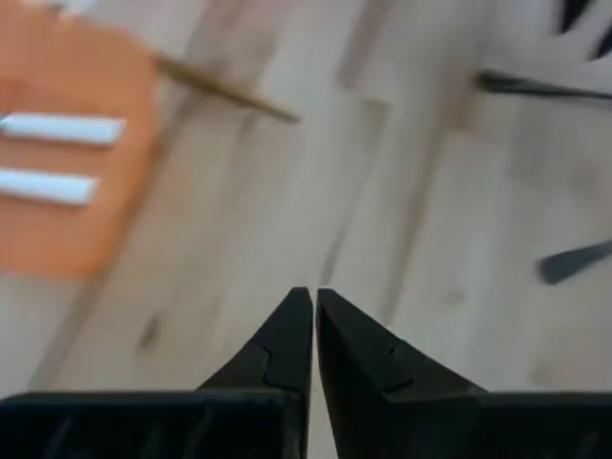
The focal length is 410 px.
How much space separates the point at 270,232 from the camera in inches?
9.95

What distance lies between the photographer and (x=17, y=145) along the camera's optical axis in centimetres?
24.0

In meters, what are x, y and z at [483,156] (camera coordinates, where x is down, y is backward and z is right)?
(-0.050, -0.292, 0.121)

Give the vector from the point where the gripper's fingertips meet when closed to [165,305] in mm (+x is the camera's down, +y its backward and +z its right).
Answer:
(23, -121, -83)

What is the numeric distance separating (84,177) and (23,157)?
41 mm

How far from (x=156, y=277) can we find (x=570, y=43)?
0.350 meters

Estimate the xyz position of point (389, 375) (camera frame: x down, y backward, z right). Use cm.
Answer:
(2.2, -6.3, 1.2)

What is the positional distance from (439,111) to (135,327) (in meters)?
0.244

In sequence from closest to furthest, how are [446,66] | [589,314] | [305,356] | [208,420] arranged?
[208,420] → [305,356] → [589,314] → [446,66]

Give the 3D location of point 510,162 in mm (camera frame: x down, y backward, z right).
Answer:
(-46, -293, 140)

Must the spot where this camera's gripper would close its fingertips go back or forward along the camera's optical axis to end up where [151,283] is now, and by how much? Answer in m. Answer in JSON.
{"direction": "forward", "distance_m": 0.123}

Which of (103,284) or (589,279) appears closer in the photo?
(103,284)

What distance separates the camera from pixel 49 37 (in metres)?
0.214

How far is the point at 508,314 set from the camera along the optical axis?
0.262 metres

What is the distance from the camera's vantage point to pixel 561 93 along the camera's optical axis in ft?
1.035

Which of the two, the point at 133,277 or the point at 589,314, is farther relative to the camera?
the point at 589,314

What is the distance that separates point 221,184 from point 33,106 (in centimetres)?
13.0

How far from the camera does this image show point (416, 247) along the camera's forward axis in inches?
10.44

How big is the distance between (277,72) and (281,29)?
0.117 ft

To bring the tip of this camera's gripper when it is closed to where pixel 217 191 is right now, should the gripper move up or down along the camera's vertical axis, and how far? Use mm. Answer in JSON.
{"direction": "up", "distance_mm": 43}

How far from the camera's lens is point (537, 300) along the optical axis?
0.268 meters

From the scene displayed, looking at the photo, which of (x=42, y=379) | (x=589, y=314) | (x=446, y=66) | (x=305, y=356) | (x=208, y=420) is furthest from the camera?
(x=446, y=66)

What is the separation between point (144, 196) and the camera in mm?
246

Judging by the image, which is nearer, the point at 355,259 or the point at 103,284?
the point at 103,284

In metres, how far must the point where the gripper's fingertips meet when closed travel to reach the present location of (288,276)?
0.138

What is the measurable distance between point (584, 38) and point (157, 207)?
34.6cm

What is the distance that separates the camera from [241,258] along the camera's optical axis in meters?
0.246
